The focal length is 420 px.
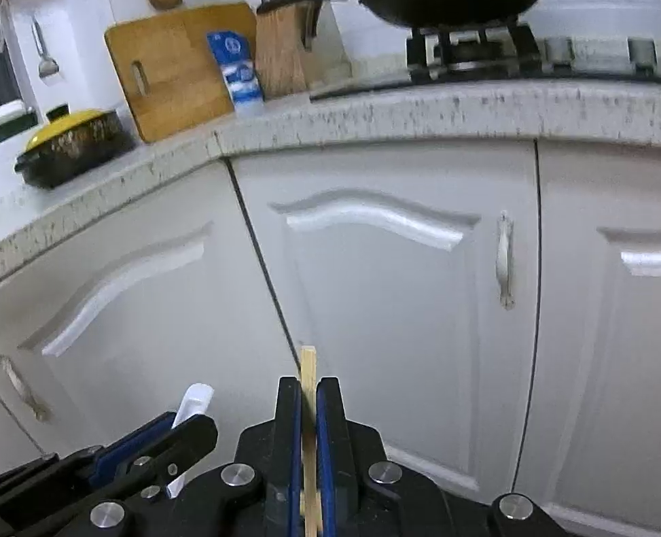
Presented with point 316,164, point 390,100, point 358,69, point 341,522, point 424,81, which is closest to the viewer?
point 341,522

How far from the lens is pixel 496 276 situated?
44.7 centimetres

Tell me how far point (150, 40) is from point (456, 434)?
969 mm

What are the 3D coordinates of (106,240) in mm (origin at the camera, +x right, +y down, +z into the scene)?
(-292, -38, 494)

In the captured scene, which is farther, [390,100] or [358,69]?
[358,69]

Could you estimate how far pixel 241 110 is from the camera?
2.893ft

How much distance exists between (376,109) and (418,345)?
1.096 feet

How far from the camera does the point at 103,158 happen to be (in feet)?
2.497

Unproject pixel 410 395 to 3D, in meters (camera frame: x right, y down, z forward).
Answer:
(0.133, 0.206, 0.656)

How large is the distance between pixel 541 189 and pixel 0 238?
58.0 cm

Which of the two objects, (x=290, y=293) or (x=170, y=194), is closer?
(x=170, y=194)

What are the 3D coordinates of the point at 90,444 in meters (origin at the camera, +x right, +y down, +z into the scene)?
(-0.343, 0.254, 0.493)

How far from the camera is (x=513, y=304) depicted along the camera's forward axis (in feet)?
1.469

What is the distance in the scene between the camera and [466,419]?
598 millimetres

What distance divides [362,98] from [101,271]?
394 mm

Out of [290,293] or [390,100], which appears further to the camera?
[290,293]

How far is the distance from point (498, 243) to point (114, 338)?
50.1 cm

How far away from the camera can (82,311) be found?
478mm

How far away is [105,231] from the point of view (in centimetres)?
49.0

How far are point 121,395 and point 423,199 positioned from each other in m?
0.486

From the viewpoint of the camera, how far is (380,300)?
584mm

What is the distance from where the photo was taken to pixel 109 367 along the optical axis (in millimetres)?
516

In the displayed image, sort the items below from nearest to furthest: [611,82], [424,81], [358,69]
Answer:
[611,82]
[424,81]
[358,69]
